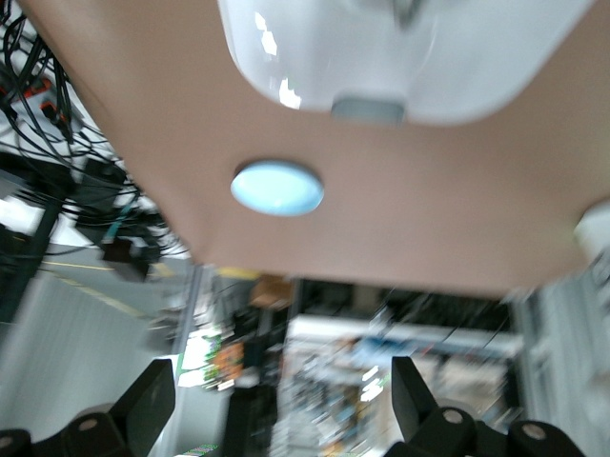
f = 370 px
<question>Tell me the distance from the viewpoint to the spot at pixel (515, 267).
a: 0.523 metres
b: 0.249 metres
c: 1.096 metres
d: 2.299 metres</question>
<answer>c: 1.096 metres</answer>
<question>camera to the spot at pixel (551, 233) distance pls
a: 4.656 metres
b: 1.527 metres
c: 0.875 metres
d: 2.667 metres</question>
<answer>c: 0.875 metres</answer>
<question>Is the distance from the camera to the spot at pixel (516, 199) greater than the distance to the spot at pixel (261, 129)?
a: No
b: Yes</question>
<answer>b: Yes</answer>
<question>Give me the depth of the spot at pixel (339, 51).
a: 0.176 metres
b: 0.284 metres
c: 0.460 metres</question>
<answer>b: 0.284 metres</answer>
